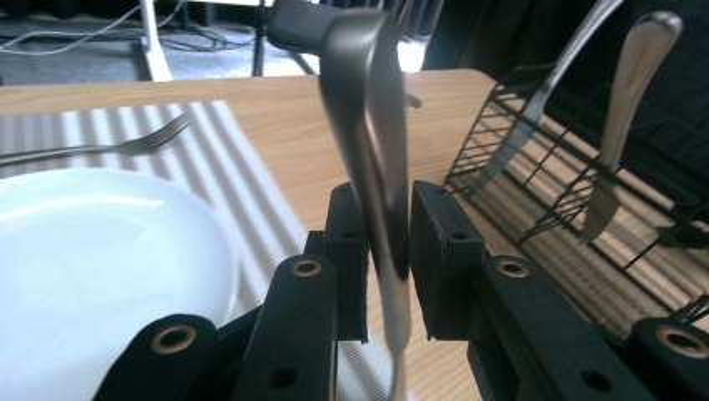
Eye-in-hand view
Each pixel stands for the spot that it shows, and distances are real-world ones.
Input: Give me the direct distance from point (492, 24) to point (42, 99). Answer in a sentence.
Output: It's about 152.7 cm.
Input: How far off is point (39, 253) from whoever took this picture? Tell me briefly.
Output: 23.1 cm.
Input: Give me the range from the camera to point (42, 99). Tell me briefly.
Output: Somewhere near 34.8 cm.
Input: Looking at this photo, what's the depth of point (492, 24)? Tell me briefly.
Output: Maybe 145.3 cm.
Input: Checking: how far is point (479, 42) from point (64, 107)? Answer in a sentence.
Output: My estimate is 150.2 cm.
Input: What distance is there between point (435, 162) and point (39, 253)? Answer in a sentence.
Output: That's roughly 36.3 cm.
